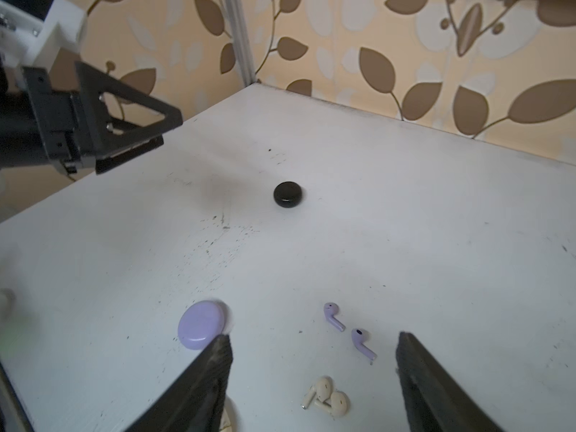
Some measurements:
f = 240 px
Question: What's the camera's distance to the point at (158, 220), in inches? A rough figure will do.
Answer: 17

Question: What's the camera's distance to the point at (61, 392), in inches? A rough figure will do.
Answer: 11

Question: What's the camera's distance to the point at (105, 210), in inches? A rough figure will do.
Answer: 18

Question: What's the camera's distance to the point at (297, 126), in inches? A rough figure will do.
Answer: 23

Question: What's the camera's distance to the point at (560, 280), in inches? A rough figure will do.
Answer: 11

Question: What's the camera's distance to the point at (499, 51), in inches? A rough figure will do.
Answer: 16

